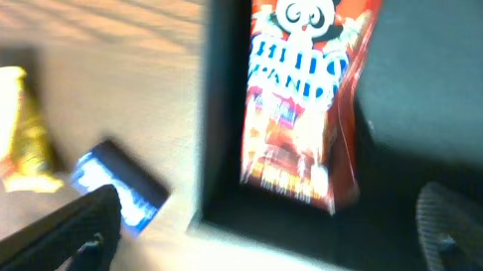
### Camera-to-packet at 1,110 range?
about 27.1cm

### Relative to my fingertips, how far to the side is the packet at 1,110?
left by 22.4cm

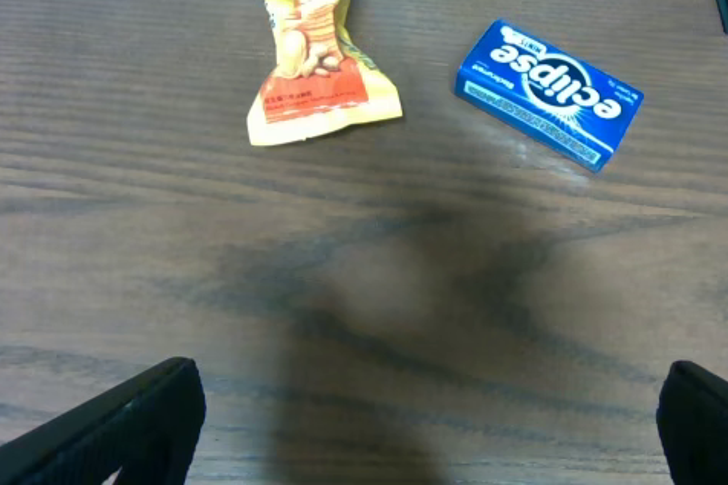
### Camera-to-yellow-orange snack packet range?
about 21.0cm

### Relative to my fingertips, how far to the side is the yellow-orange snack packet?
left by 4.2cm

